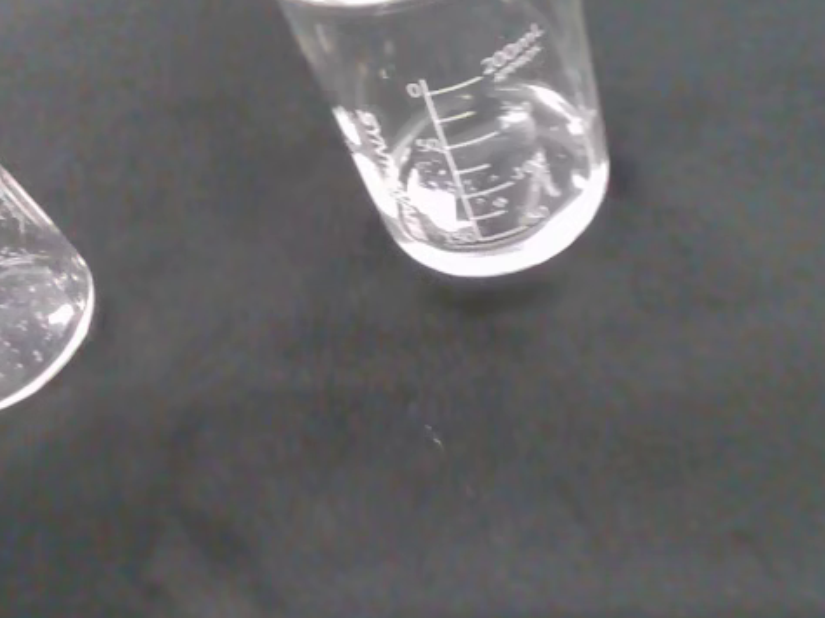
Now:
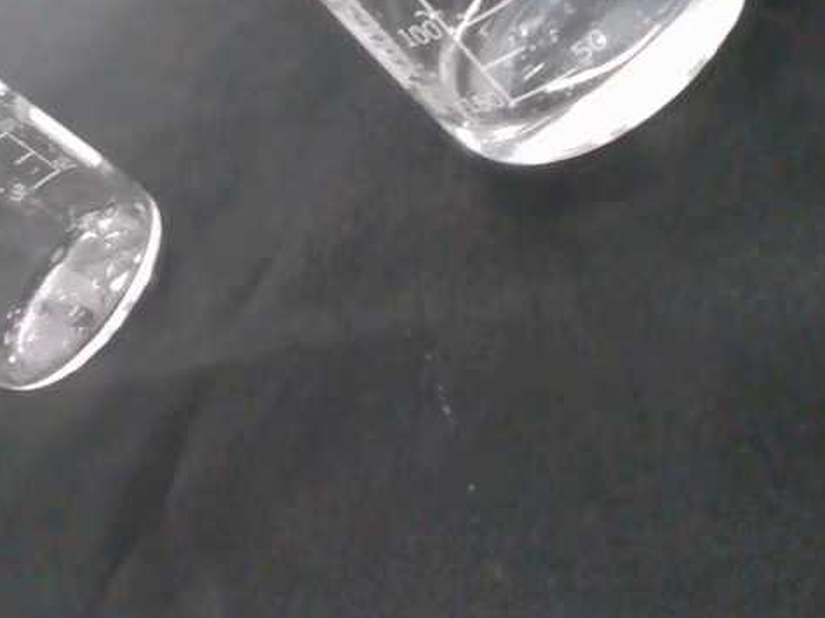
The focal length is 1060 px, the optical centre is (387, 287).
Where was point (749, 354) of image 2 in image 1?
[644, 412]
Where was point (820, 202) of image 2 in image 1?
[670, 326]
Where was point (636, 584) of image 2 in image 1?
[601, 543]
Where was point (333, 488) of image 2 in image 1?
[351, 495]
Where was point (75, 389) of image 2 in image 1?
[31, 418]
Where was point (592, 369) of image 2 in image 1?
[543, 418]
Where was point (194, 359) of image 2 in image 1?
[169, 398]
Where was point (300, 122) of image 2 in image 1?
[224, 210]
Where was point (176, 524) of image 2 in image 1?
[197, 527]
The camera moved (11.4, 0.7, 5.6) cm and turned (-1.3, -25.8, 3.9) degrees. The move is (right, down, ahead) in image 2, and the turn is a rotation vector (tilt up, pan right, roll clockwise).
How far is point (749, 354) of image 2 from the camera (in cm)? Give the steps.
In image 1: (644, 412)
Lens distortion: small
Corrected for the turn = (644, 412) rotated by (1.3, 25.8, -3.9) degrees = (1267, 375)
Parallax in x = 1267 - 749 = 518 px
Pixels from centre = 1267 - 387 = 880 px
Depth = (focal length * move right - pixels from centre * move ahead) / parallax = (1060 * 11.4 - 880 * 5.6) / 518 = (12084 - 4928) / 518 = 7156 / 518 = 13.8 cm
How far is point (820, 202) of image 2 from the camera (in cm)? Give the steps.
In image 1: (670, 326)
Lens distortion: small
Corrected for the turn = (670, 326) rotated by (1.3, 25.8, -3.9) degrees = (1302, 265)
Parallax in x = 1302 - 820 = 482 px
Pixels from centre = 1302 - 387 = 915 px
Depth = (focal length * move right - pixels from centre * move ahead) / parallax = (1060 * 11.4 - 915 * 5.6) / 482 = (12084 - 5124) / 482 = 6960 / 482 = 14.4 cm
